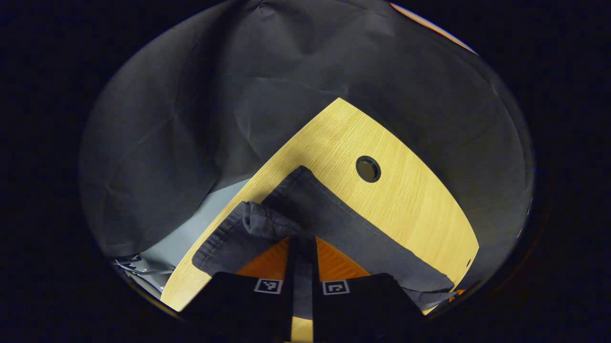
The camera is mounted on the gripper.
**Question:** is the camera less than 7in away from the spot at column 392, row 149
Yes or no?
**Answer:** No

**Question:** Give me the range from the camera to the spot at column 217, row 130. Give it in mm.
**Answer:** 486mm

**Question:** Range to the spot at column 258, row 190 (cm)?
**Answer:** 21.4cm

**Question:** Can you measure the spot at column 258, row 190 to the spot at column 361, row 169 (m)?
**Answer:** 0.183m

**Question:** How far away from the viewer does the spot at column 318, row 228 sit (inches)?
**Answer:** 8.2in

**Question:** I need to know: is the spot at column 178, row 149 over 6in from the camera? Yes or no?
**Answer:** Yes

